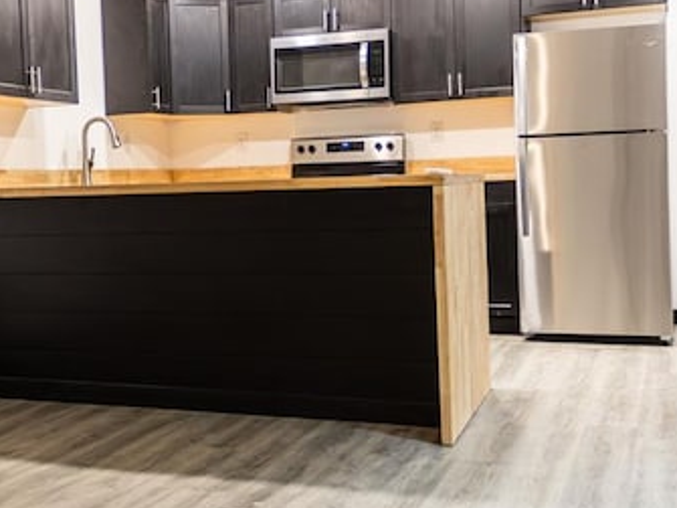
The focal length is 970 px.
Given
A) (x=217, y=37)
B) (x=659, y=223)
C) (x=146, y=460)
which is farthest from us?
(x=217, y=37)

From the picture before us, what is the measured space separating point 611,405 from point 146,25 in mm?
3478

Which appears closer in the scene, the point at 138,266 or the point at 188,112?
the point at 138,266

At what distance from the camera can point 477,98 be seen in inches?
234

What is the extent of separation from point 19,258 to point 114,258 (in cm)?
49

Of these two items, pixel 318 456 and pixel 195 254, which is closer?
pixel 318 456

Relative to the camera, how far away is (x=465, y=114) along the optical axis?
20.3 ft

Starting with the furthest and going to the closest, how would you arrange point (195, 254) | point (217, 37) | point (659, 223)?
1. point (217, 37)
2. point (659, 223)
3. point (195, 254)

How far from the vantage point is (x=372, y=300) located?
3.53 meters

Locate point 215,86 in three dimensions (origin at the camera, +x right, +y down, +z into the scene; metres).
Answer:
(-0.81, -1.10, 6.27)

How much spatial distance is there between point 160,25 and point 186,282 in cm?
263

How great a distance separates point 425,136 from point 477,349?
8.64 feet

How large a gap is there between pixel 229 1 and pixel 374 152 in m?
1.39

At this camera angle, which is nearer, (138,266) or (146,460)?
(146,460)

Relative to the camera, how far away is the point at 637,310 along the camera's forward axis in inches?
208

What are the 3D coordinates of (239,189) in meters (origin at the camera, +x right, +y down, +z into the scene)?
(-0.36, -0.24, 3.52)

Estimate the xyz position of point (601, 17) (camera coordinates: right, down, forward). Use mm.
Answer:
(1539, -1400, 5883)

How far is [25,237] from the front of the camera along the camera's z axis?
4.03 metres

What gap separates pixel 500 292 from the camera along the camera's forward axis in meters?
5.59

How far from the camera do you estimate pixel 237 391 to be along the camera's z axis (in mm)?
3773

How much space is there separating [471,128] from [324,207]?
283cm

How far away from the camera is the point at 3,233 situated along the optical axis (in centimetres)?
407

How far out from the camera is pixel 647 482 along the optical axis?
293cm
